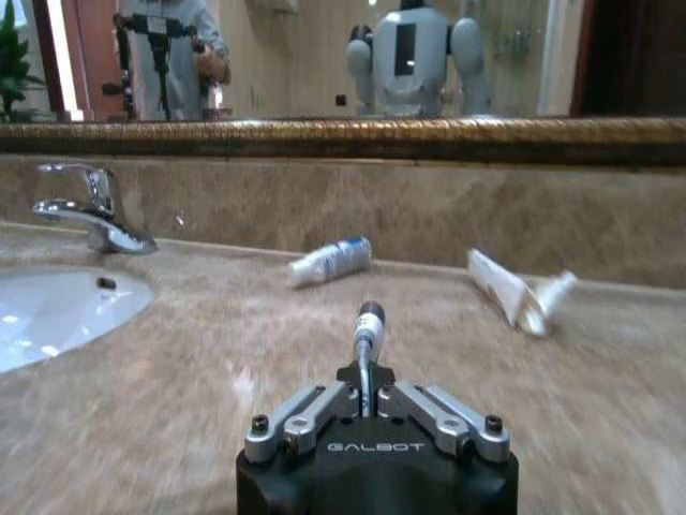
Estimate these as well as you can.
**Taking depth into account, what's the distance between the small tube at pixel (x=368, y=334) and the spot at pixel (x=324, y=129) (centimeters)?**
39.0 cm.

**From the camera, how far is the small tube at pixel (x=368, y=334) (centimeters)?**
24.7 cm.

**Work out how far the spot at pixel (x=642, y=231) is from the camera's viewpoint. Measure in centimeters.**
48.9 cm.

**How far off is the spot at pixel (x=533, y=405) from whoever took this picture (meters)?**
0.295 m.

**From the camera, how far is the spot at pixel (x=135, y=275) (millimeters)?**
586 mm.

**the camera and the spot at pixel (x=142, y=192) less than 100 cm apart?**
Yep.

